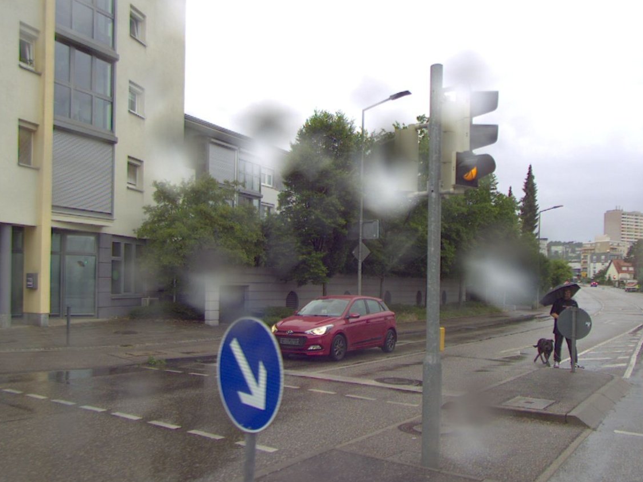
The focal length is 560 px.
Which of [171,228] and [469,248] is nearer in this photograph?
[171,228]

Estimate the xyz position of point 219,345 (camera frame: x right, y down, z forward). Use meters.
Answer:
(-0.58, 0.57, 3.16)

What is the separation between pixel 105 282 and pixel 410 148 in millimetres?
16919

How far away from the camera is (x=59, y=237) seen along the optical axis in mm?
18712

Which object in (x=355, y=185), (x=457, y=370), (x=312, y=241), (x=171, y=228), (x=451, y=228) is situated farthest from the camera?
(x=451, y=228)

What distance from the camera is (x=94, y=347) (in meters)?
12.9

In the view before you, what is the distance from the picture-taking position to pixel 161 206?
21.2 metres

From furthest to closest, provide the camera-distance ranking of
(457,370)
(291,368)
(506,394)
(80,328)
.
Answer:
(80,328) → (291,368) → (457,370) → (506,394)

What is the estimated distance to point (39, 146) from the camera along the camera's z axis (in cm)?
1672

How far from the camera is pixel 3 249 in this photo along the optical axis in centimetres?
1578

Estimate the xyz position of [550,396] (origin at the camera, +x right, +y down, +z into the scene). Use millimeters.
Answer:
(3139, 2055, 7748)

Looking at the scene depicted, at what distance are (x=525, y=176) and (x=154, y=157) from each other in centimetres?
5967

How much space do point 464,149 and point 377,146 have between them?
76 centimetres

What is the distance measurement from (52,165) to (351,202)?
35.0ft

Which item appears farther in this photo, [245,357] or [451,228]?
[451,228]

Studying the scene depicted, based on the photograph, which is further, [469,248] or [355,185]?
[469,248]

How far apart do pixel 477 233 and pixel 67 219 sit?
2440 centimetres

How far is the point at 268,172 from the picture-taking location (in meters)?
43.7

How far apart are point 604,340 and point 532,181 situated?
57542 mm

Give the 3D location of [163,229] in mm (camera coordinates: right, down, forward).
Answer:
(-5436, -376, 19234)

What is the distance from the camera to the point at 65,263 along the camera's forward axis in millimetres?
18806

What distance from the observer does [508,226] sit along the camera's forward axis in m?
37.6

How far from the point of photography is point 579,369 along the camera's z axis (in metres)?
10.7
